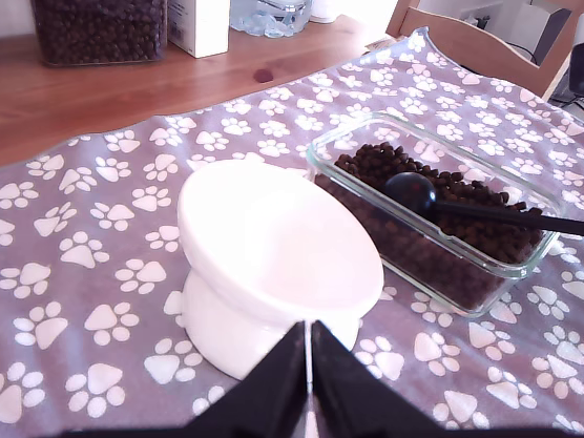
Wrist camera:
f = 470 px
* **depth to the food bowl at pixel (265,248):** 12.3in
* **depth reading for the spoon at pixel (411,190):** 14.2in
* **the point at (124,354) camera range:** 11.1in
* **the point at (197,393) distance to camera:** 10.6in
